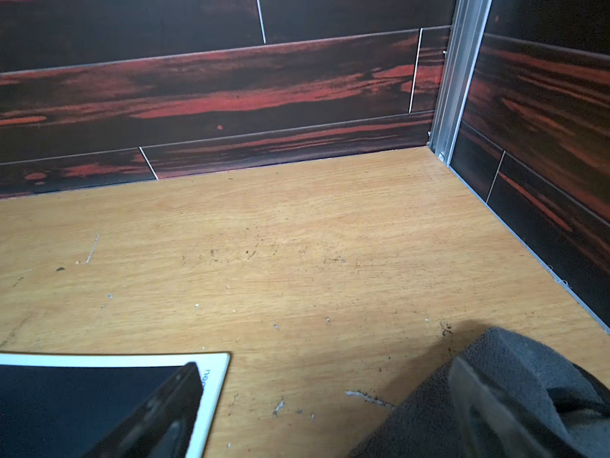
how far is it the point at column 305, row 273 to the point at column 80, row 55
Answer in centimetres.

42.3 cm.

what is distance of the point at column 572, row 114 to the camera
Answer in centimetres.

25.2 cm.

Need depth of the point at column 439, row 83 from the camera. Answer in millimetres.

423 mm.

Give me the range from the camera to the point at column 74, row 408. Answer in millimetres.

183 mm.

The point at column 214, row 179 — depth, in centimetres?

42.1 cm.

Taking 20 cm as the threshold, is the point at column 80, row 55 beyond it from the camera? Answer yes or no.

Yes.

